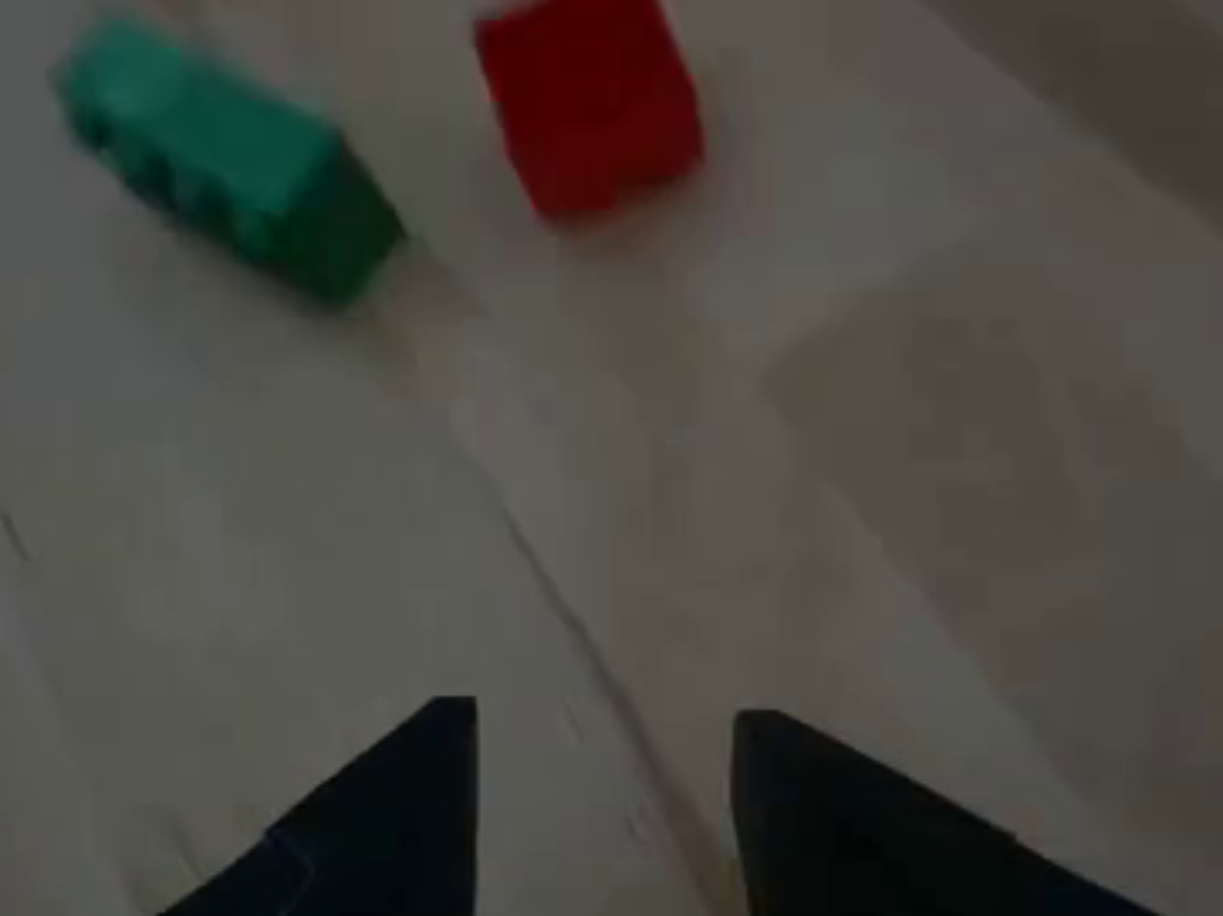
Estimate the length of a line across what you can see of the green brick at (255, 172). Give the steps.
Actual span ~ 6.9 cm
Edge pixels: (66, 63), (388, 249)
Span in the image = sqrt((388 - 66)**2 + (249 - 63)**2) = 372 px
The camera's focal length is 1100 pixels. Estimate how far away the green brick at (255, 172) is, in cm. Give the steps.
Distance = focal length * actual span / span in the image = 1100 * 6.9 / 372 = 20.4 cm
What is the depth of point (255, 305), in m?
0.219
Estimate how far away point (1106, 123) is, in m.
0.179
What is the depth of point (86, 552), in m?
0.214
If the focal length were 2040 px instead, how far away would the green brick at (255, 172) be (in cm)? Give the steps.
Distance = focal length * actual span / span in the image = 2040 * 6.9 / 372 = 37.8 cm
